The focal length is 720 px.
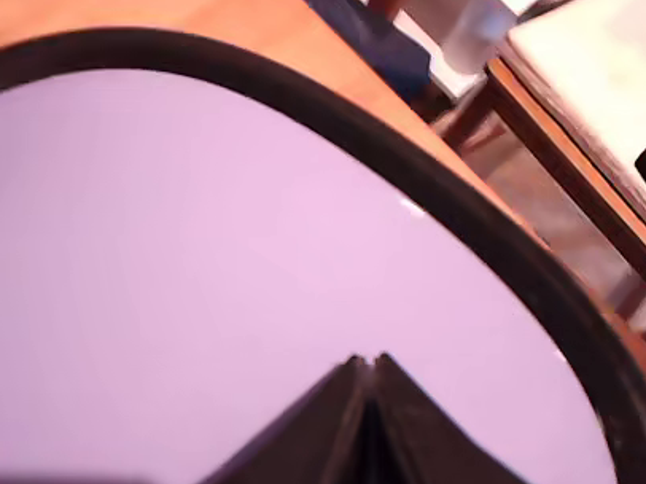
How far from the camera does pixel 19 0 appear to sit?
0.404 meters

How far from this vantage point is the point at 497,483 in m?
0.086

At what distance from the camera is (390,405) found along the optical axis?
0.109 m

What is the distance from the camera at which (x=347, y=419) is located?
10.6 cm

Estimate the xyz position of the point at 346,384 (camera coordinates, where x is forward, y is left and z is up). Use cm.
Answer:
(11.7, -0.4, -2.3)

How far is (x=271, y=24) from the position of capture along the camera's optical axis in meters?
0.437

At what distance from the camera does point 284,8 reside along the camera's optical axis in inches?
17.46

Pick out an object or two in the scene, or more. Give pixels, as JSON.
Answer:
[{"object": "lid", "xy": [221, 293]}]

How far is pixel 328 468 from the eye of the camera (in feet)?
0.301

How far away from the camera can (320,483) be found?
0.290 ft
